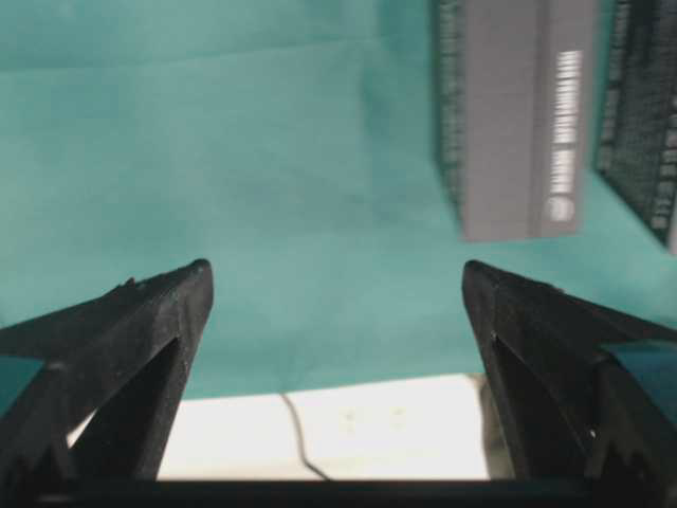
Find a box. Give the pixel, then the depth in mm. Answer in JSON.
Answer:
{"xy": [518, 118], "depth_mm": 272}

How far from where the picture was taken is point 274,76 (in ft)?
1.142

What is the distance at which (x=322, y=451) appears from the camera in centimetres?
48.7

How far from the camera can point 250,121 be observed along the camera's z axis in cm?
36.0

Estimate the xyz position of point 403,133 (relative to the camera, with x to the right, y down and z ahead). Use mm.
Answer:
(41, -63, 368)

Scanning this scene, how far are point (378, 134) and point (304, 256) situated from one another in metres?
0.087

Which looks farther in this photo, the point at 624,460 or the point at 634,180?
the point at 634,180

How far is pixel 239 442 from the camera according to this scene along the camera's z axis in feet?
1.570

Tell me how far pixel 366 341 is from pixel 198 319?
275 mm

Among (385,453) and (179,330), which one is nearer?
(179,330)

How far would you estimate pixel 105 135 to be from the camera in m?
0.360

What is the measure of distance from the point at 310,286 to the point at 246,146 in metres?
0.098

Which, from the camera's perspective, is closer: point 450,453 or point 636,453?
point 636,453

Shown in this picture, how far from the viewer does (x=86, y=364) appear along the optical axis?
11.0 centimetres

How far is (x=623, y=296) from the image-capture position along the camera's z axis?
0.431 meters

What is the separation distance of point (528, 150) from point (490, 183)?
21 mm

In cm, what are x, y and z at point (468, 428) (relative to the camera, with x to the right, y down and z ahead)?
(10.0, 12.8, 48.1)

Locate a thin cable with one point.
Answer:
[299,434]

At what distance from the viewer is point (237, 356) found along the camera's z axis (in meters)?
0.440
